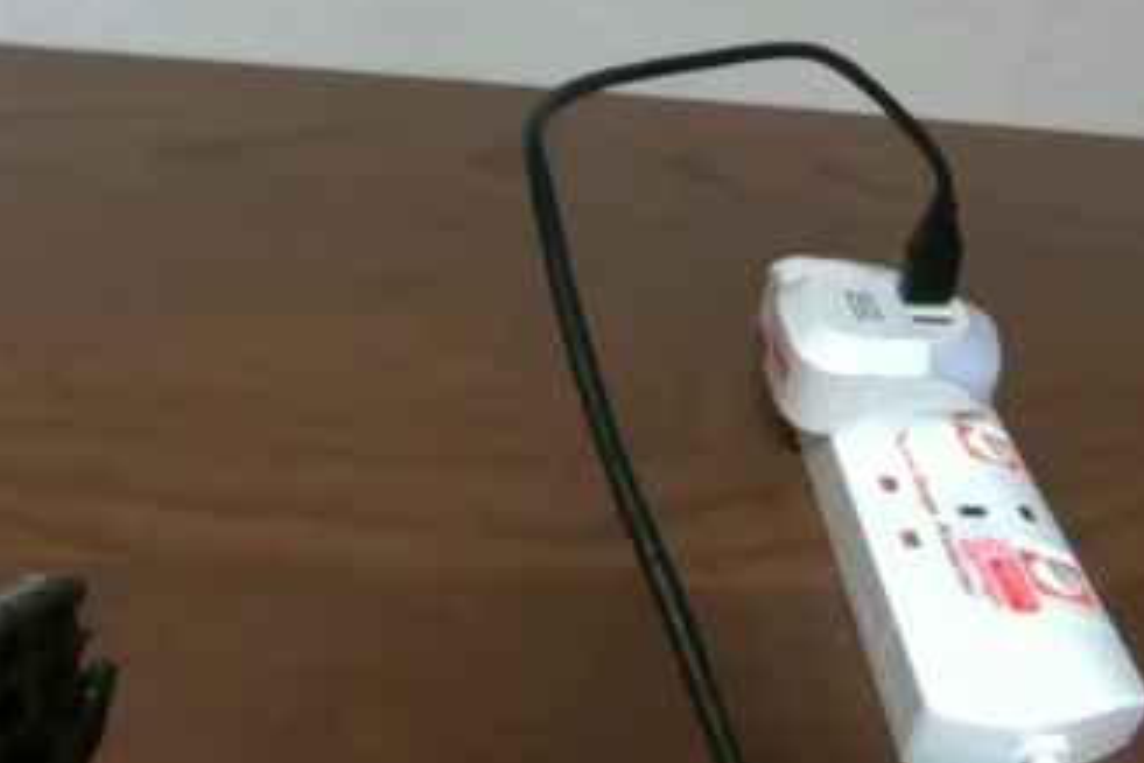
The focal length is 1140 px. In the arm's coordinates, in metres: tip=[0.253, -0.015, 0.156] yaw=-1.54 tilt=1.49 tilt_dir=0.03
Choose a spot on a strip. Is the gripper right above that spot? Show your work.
Strip: pixel (967, 561)
Spot straight below the gripper: below the image
Error right in the image ≈ 0.105 m
Error up in the image ≈ 0.166 m
Image right, in the arm's axes = (cos(yaw), sin(yaw)) = (cos(-1.54), sin(-1.54)) = (0.031, -1.000)
Image up, in the arm's axes = (-sin(yaw), cos(yaw)) = (1.000, 0.031)
Move = error right × image right + error up × image up = 0.105 × (0.031, -1.000) + 0.166 × (1.000, 0.031) = (0.169, -0.100) m
New position = tip + move = (0.253, -0.015) + (0.169, -0.100) = (0.422, -0.115) m
Length of the move = √(0.169² + (-0.100)²) = 0.196 m
Lined up (within 0.02 m)? 0.196 ≥ 0.02, so no
